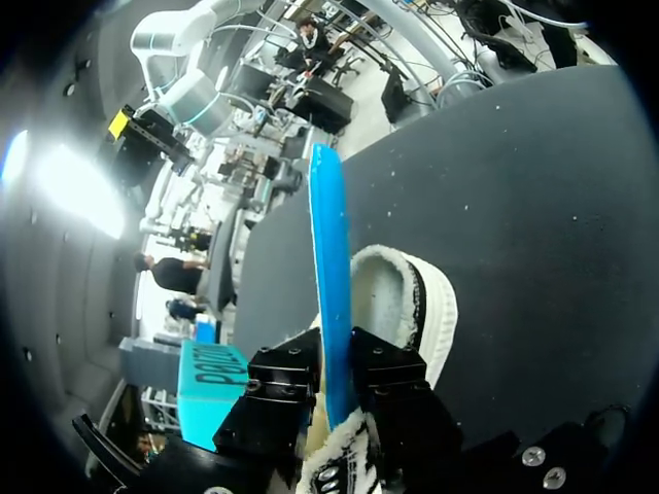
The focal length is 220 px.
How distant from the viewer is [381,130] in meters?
1.427

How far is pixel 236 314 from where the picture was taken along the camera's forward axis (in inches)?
22.81

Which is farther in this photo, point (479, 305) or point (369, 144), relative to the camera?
point (369, 144)

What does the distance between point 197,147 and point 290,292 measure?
1.686 meters

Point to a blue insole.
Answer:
(326, 256)

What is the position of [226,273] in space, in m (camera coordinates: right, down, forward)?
(-0.608, 0.109, 1.098)

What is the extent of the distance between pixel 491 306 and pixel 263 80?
88.92 inches

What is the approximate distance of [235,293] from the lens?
1.132m

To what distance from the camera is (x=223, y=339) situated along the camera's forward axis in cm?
111.9

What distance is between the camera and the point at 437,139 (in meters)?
0.166

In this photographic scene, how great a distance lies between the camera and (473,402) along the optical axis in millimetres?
93

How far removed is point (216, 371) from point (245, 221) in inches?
42.71

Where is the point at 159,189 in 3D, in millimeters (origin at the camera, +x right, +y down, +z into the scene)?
(-1079, -390, 962)

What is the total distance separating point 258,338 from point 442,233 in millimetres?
383

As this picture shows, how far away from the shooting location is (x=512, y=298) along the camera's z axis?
0.096 metres

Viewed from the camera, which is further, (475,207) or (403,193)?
(403,193)

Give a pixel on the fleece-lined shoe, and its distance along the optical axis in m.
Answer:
(413, 298), 0.101 m

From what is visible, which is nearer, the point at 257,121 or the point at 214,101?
the point at 214,101

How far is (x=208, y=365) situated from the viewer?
30.8 centimetres
